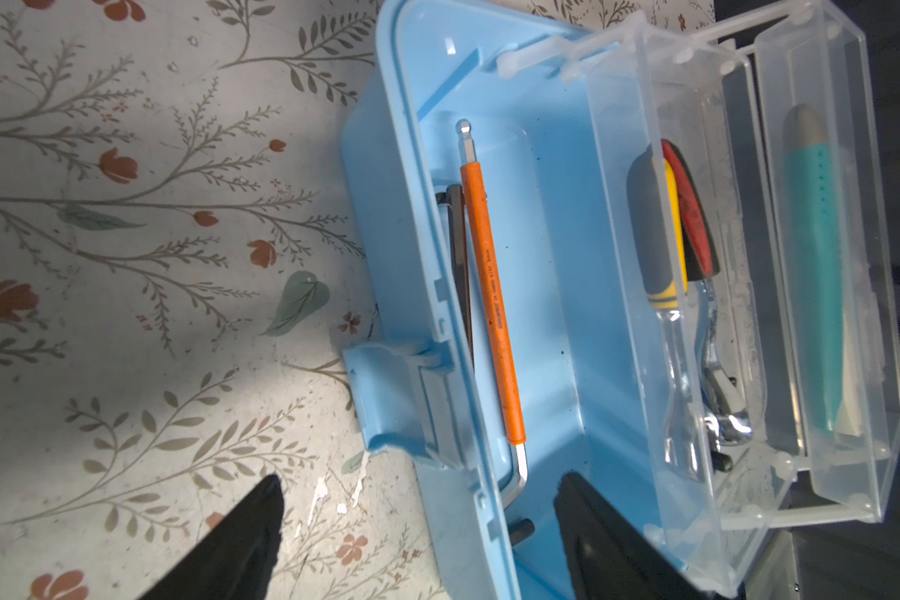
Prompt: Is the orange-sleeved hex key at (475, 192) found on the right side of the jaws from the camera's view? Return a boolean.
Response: True

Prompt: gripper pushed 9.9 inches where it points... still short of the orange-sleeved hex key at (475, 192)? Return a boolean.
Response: False

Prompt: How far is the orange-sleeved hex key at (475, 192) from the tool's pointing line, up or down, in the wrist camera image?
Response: Up: 2.2 inches

